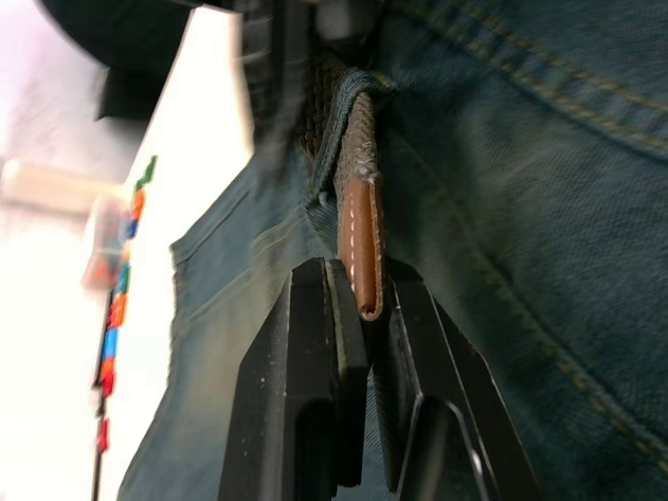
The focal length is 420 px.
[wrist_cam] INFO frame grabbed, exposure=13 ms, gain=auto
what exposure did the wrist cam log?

The logged exposure was 13 ms.

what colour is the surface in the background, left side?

white, slightly pinkish

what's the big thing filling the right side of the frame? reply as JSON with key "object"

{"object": "blue denim jeans"}

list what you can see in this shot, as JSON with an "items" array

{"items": ["denim garment", "braided belt with brown leather tip", "belt loop", "black gripper fingers", "row of colourful blocks", "white surface"]}

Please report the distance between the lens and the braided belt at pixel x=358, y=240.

8.0 centimetres

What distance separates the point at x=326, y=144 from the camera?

13.5 centimetres

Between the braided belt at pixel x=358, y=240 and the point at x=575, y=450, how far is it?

6.8 centimetres

